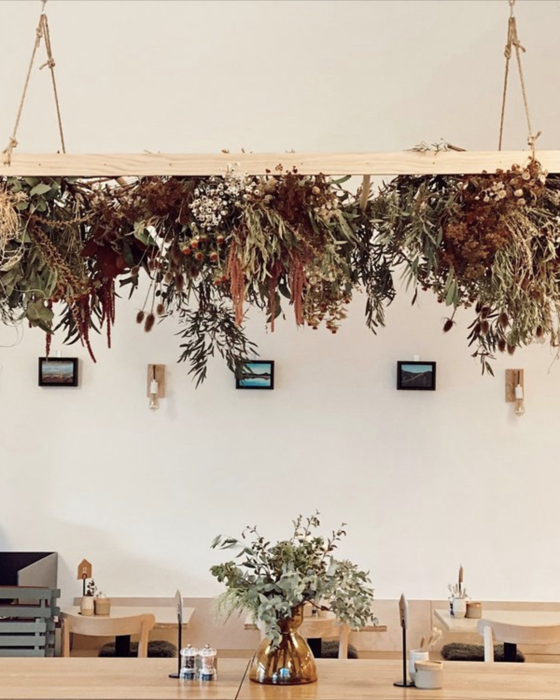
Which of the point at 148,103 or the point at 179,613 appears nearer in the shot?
the point at 179,613

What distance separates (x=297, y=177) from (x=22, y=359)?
4005mm

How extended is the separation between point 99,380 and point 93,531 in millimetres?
1119

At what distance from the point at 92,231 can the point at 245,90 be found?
3602 millimetres

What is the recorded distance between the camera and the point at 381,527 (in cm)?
668

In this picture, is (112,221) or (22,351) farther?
(22,351)

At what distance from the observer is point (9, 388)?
6781 mm

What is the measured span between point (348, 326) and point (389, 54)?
2.12 meters

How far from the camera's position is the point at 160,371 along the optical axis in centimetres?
677

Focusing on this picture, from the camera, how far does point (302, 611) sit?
11.3 feet

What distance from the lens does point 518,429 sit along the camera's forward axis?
6.73 metres

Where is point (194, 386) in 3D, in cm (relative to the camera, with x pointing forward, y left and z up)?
(681, 65, -27)

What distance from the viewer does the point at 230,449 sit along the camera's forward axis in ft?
22.2

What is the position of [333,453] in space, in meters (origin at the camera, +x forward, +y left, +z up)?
(6.74, -0.40, -0.77)

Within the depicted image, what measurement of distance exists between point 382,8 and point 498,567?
4.31 metres

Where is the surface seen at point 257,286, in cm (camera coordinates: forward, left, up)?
(368, 9, 26)

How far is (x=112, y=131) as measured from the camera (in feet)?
22.7

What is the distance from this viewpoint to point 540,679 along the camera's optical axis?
347cm

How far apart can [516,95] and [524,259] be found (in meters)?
3.81

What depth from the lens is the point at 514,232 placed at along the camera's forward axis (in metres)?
3.46

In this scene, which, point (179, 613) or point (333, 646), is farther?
point (333, 646)
